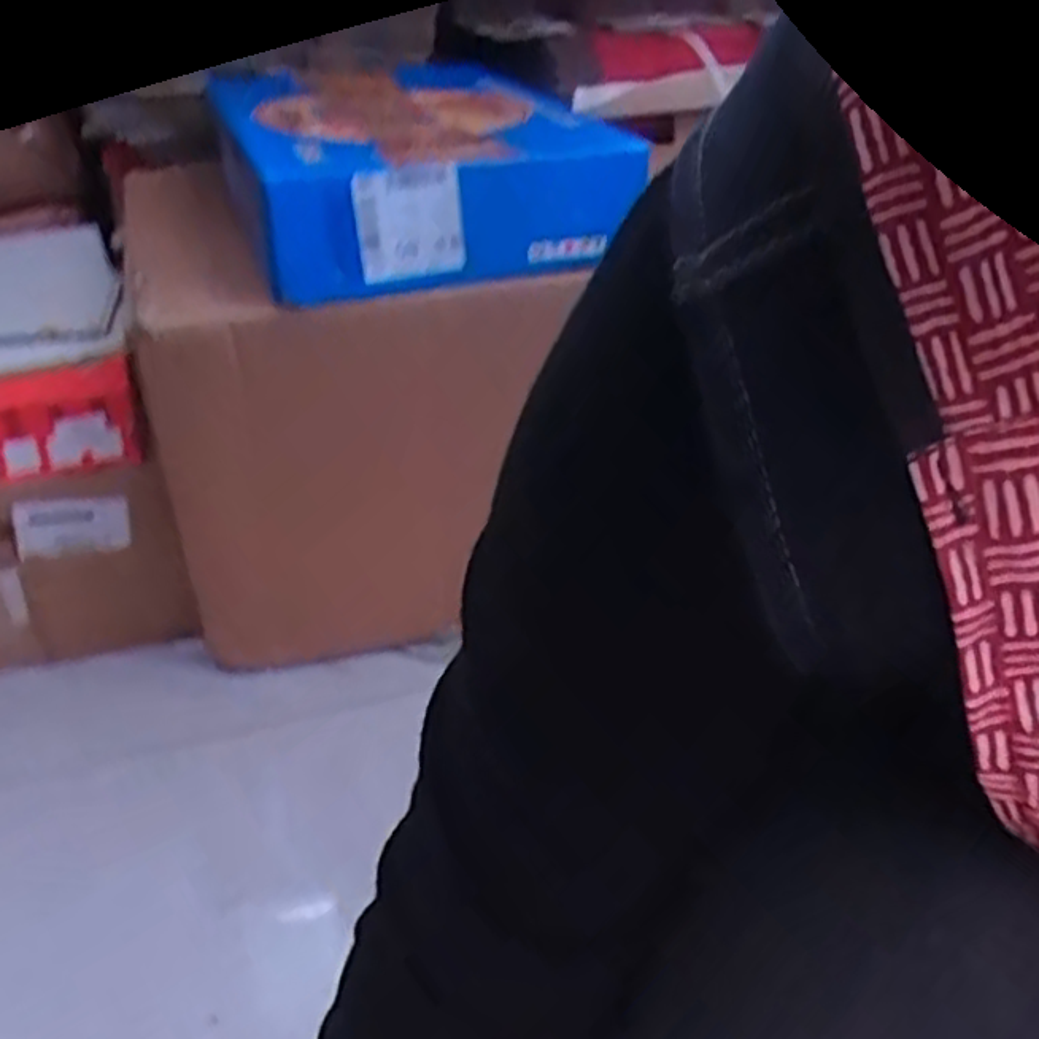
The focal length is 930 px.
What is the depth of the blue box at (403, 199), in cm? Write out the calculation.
Edge pixels: (231, 191), (650, 158)
Actual size: about 38.3 cm
Size in the image = sqrt((650 - 231)^2 + (191 - 158)^2) = 420 px
Depth = focal length * actual size / size in the image = 930 * 38.3 / 420 = 84.8 cm
